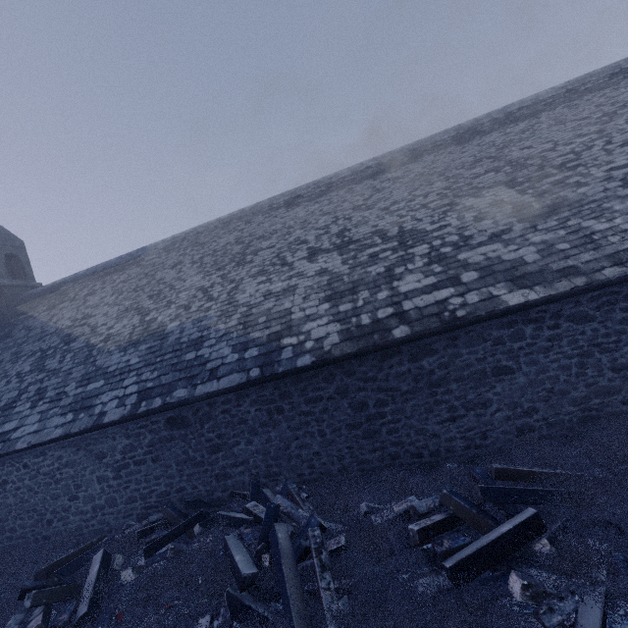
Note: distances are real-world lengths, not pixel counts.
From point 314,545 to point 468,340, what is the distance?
439 centimetres

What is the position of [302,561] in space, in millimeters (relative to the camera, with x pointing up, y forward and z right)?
(-3720, 4715, -169)

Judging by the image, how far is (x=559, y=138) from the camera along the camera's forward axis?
9219mm

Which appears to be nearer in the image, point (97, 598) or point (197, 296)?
point (97, 598)

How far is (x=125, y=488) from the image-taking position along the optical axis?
7555 millimetres

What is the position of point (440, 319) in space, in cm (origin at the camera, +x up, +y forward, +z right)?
(-10, 609, 245)

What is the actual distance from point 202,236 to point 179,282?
3158mm

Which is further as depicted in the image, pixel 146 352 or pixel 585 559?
pixel 146 352

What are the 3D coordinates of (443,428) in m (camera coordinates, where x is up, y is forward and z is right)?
(-2.28, 6.25, 2.57)

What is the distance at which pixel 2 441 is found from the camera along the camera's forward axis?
8188 millimetres

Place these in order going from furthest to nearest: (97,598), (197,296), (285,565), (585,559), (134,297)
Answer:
(134,297)
(197,296)
(97,598)
(285,565)
(585,559)

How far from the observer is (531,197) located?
7.79m

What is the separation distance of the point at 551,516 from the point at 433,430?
7.19 ft

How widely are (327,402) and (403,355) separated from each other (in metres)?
1.87

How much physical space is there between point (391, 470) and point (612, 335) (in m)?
4.76

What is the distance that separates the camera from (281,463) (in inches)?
270

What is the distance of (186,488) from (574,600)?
23.0 feet

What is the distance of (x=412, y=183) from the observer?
10.4 m

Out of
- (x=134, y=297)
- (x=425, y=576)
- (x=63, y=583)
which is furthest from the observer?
(x=134, y=297)

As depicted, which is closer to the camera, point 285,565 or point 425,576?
point 425,576

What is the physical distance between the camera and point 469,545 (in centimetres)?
404

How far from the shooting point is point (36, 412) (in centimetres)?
853

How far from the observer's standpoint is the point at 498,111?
11578mm
